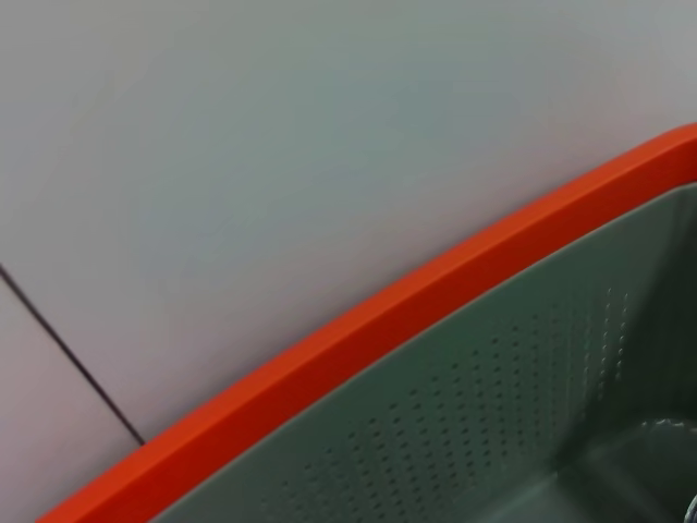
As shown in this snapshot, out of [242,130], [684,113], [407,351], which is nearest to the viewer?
[242,130]

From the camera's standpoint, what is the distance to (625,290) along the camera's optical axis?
0.963 feet

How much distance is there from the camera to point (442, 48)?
0.211 meters

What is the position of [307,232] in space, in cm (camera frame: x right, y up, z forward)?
(-1.2, 1.1, 23.1)

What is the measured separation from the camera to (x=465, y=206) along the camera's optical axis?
260 mm

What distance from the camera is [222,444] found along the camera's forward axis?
0.700 ft

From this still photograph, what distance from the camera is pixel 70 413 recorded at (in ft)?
0.747

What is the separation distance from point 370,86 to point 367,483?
0.163 meters

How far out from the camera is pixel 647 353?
330mm

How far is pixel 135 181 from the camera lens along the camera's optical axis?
19.1 cm

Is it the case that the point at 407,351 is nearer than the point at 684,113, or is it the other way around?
the point at 407,351

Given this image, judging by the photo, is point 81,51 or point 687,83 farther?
point 687,83

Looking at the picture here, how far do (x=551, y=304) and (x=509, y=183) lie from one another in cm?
5.3

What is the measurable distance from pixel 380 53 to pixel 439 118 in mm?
36

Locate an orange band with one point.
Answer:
(361,327)

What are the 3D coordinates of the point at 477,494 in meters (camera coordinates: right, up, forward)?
(0.070, -0.118, 0.344)

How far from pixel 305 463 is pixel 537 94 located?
6.25 inches

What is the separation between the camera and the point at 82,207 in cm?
18.8
